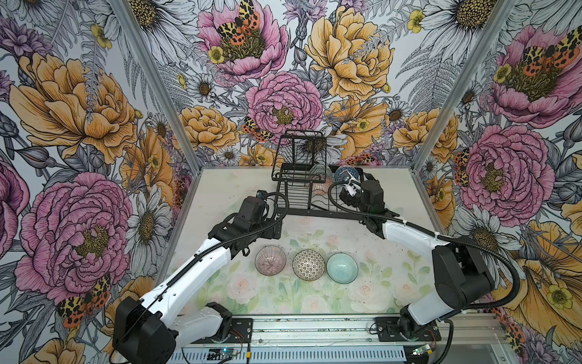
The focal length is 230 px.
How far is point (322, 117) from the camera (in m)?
1.052
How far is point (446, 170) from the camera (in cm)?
104.7
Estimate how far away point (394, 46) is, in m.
0.837
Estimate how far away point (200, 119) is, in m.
1.053
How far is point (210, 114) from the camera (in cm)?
103.5
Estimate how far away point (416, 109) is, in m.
1.024
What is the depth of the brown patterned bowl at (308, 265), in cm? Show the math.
Actual span: about 12.2 cm
Edge pixels: (292, 265), (324, 265)
Apparent span = 324 - 292 = 32 px
Depth = focal length * actual span / apparent span = 230 * 12.2 / 32 = 87.7 cm
